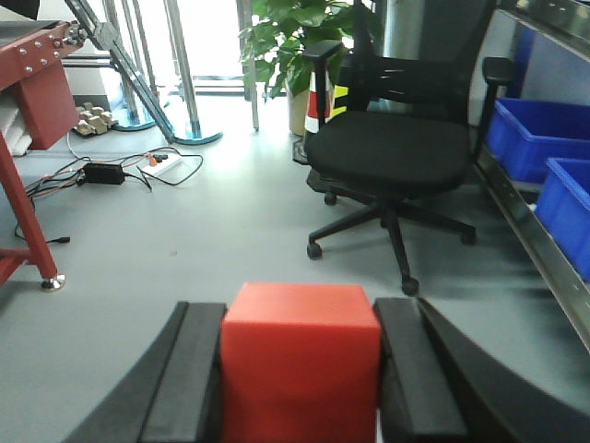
the magnetic block seen at [300, 361] camera distance: 0.09 m.
farther from viewpoint the surface at [513, 209] vs the surface at [188, 135]: The surface at [188, 135].
greater camera distance (the surface at [139, 116], the surface at [409, 320]): The surface at [139, 116].
spatial distance the magnetic block seen at [300, 361] to the surface at [188, 135]: 2.61 m.
depth reading for the surface at [253, 241]: 1.80 m.
